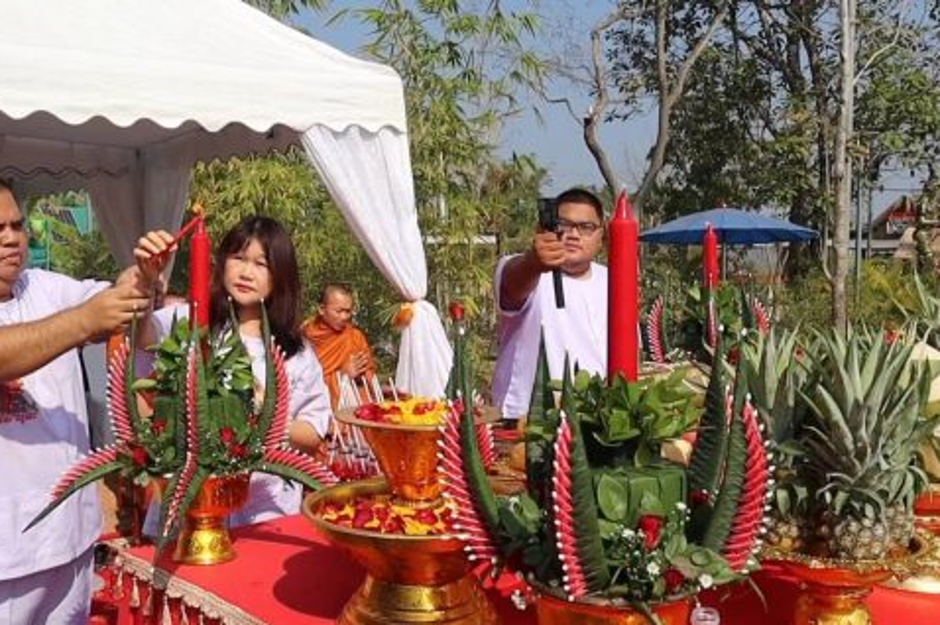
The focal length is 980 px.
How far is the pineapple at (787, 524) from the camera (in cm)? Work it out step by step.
Edges: (787, 483), (787, 556)
True span ≈ 9.6 cm
Apparent span = 556 - 483 = 73 px
Distance = focal length * true span / apparent span = 980 * 9.6 / 73 = 128.9 cm
